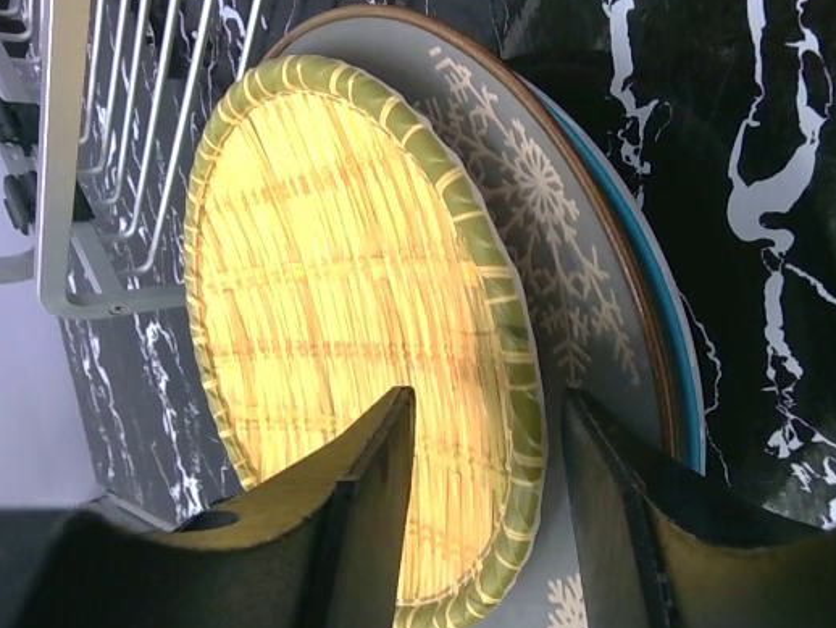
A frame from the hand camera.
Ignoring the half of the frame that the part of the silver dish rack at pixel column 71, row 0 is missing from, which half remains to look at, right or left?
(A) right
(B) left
(B) left
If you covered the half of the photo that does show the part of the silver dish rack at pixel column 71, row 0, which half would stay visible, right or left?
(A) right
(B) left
(A) right
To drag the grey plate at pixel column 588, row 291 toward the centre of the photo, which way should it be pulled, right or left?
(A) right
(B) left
(B) left
